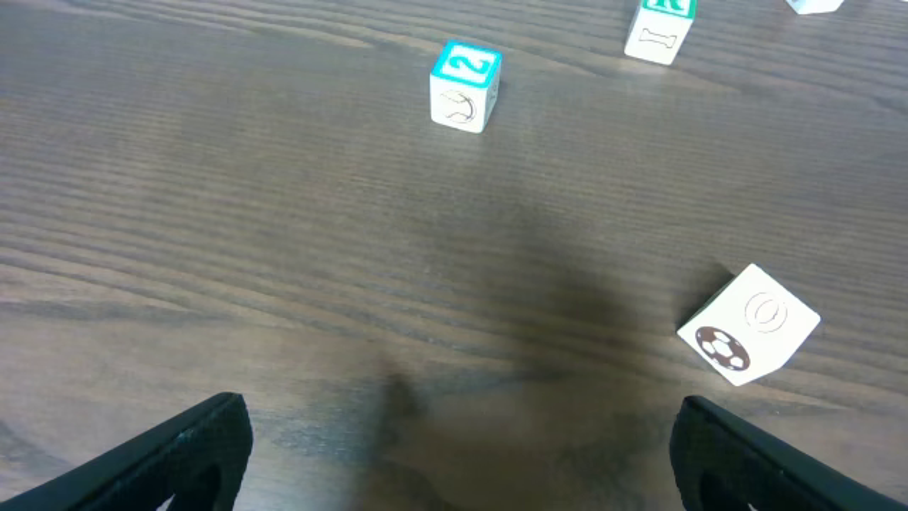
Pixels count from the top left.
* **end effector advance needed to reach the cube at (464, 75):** 6.6 in.
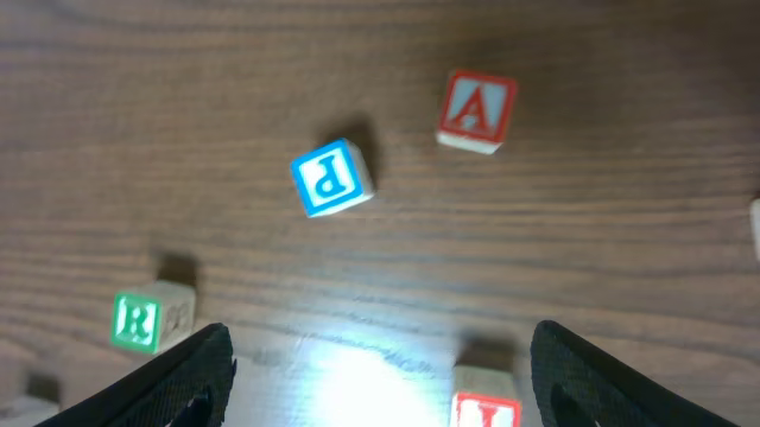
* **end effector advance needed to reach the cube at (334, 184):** 4.1 in.
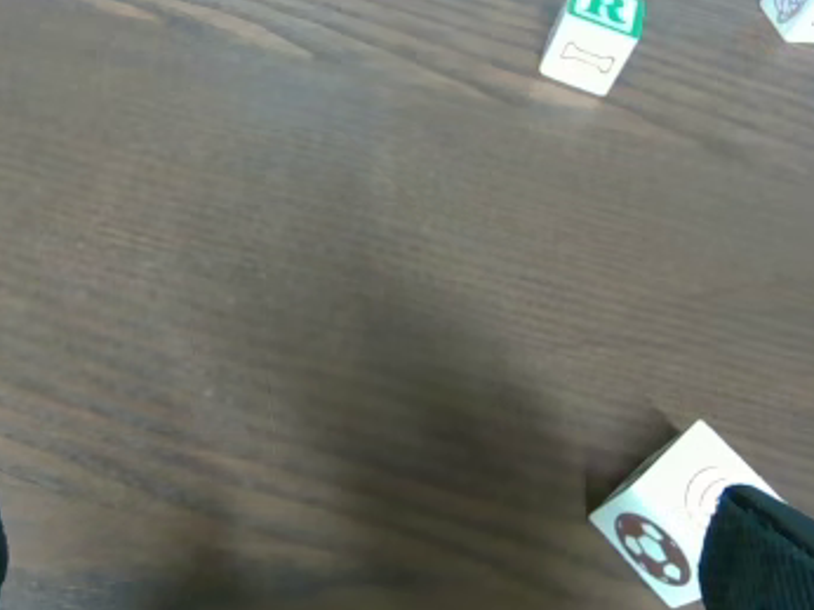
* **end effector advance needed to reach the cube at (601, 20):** 9.1 in.
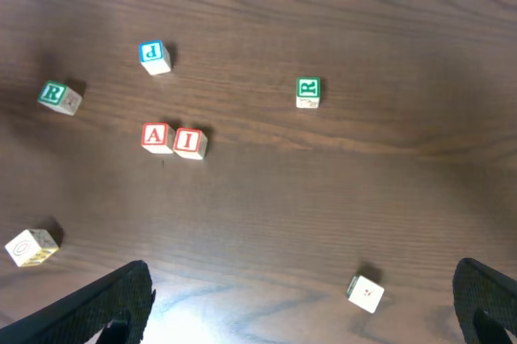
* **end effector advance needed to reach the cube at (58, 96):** 12.8 in.
